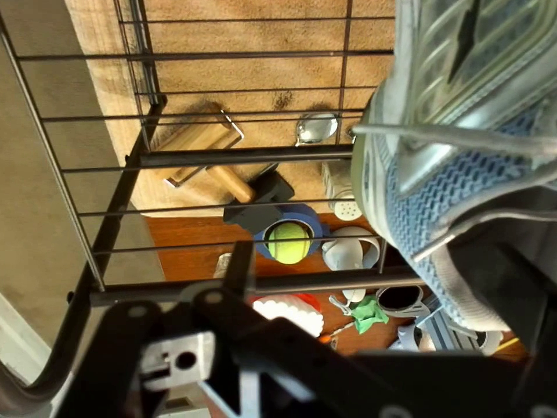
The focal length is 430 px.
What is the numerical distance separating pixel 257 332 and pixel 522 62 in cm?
10.5

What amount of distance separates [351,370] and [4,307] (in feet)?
6.865

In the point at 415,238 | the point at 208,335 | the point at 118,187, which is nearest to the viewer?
the point at 208,335

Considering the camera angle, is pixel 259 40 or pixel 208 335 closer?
pixel 208 335

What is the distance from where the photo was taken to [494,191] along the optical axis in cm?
12.6

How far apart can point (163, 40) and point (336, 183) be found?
0.263m

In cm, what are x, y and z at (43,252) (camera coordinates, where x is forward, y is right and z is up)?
(166.4, -90.8, -16.7)

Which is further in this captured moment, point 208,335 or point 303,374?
point 208,335

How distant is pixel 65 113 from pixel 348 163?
108.1cm

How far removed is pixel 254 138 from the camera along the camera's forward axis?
1.846ft

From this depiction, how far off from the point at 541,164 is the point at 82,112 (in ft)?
4.620

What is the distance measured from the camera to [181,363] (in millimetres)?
115

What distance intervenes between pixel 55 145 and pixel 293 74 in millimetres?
1143

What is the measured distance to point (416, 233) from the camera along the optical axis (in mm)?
149

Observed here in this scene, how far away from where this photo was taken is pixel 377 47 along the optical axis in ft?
1.647

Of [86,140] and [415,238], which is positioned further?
[86,140]

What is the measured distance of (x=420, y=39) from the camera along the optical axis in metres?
0.148

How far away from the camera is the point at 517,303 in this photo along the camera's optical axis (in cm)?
13.4

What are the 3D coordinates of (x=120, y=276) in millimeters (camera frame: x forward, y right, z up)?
(1807, -665, -285)

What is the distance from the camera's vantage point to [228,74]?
51.0cm

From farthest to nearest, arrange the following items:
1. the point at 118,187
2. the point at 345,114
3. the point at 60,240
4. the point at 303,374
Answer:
the point at 60,240
the point at 345,114
the point at 118,187
the point at 303,374

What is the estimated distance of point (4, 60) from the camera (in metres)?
1.218

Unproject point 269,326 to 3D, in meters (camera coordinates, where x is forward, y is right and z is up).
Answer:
(0.095, -0.002, -0.026)
